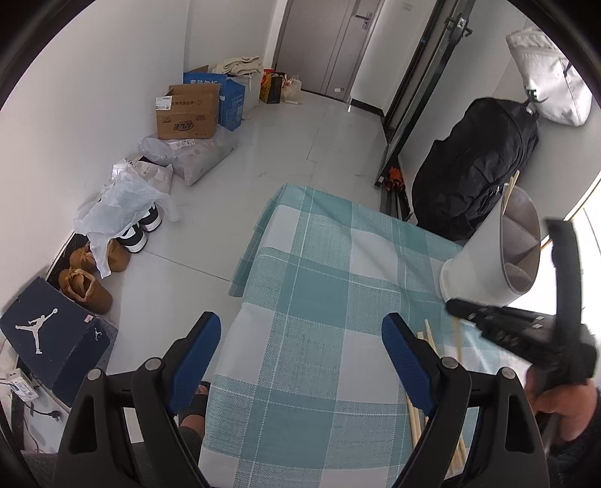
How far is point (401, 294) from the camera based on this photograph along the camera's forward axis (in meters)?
0.27

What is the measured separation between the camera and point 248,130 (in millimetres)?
1209

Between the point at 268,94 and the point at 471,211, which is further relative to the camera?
the point at 268,94

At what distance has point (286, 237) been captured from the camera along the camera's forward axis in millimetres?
276

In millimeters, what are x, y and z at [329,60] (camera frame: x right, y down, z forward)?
(297, -1942, 1668)

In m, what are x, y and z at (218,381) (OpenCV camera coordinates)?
(-0.070, 0.108, 0.170)

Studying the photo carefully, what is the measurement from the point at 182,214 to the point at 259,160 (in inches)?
19.12

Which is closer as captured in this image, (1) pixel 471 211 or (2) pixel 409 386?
(2) pixel 409 386

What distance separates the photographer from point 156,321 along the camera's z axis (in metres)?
0.56

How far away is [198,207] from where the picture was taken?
814 mm

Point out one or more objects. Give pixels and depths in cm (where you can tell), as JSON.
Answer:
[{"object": "dark blue shoebox", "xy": [49, 334]}, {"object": "holder", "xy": [488, 259], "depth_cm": 20.1}, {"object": "chopstick", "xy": [509, 189]}, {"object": "black bag", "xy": [477, 169], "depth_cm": 38.0}]

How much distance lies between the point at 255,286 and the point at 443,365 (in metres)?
0.19

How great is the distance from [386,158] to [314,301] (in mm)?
1117

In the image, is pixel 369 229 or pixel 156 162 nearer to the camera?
pixel 369 229

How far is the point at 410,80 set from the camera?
4.574 feet

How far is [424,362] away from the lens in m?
0.07

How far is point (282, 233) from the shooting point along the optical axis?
0.28 metres

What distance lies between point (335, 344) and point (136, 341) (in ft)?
1.97
